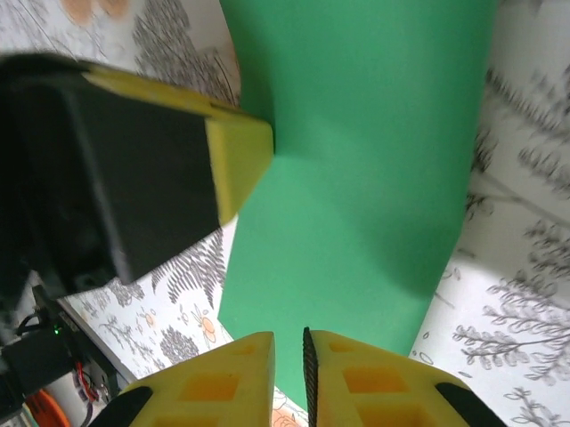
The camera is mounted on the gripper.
closer: the paper near <356, 160> or the spot at <452, 103> = The spot at <452, 103>.
the spot at <377, 172> observed depth = 4 inches.
spatial distance the spot at <377, 172> to the spot at <319, 177> = 1 inch.
viewer distance to the spot at <61, 126> = 3 inches.
the spot at <63, 359> minus the spot at <326, 132> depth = 11 inches.
the spot at <36, 237> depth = 4 inches.
viewer distance to the spot at <319, 177> = 5 inches.
